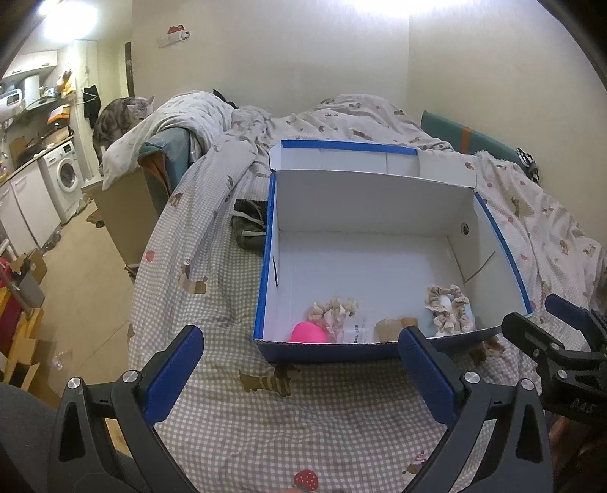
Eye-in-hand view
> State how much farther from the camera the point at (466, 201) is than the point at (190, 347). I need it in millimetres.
233 mm
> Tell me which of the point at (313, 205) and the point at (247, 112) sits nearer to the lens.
the point at (313, 205)
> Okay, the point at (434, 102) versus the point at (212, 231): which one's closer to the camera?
the point at (212, 231)
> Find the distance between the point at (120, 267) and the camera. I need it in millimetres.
1078 mm
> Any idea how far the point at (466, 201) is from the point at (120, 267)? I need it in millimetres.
1553 mm
